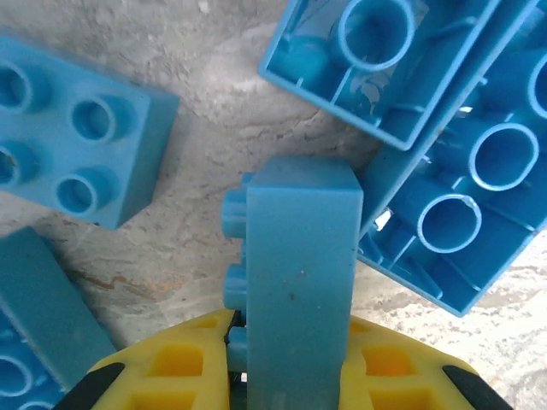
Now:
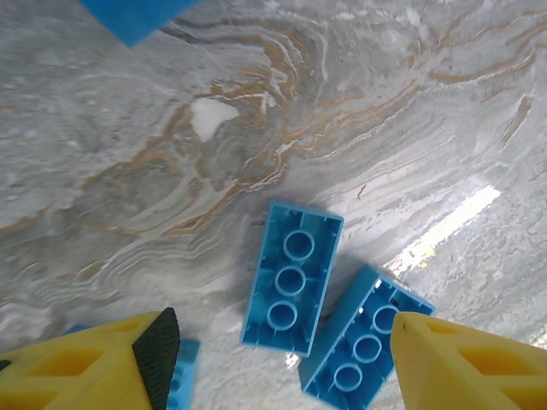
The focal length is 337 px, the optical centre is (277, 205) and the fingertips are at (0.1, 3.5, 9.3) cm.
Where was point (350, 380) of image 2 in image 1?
[454, 232]
